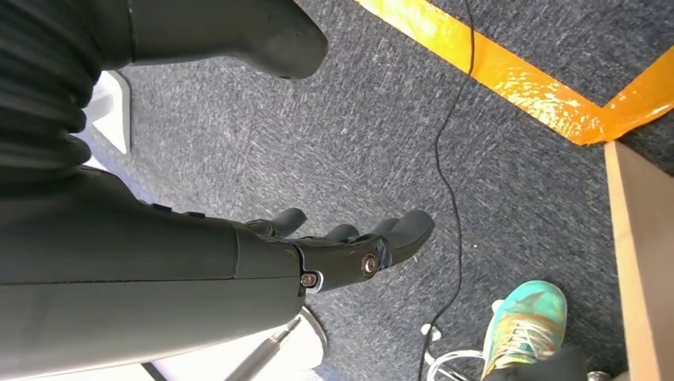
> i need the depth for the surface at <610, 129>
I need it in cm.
50.8 cm
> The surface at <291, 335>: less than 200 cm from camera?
yep
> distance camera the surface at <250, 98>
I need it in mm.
877 mm
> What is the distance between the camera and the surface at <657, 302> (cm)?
23.5 cm
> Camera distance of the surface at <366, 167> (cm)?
77.5 cm
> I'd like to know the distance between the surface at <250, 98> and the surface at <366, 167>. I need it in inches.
14.1 in
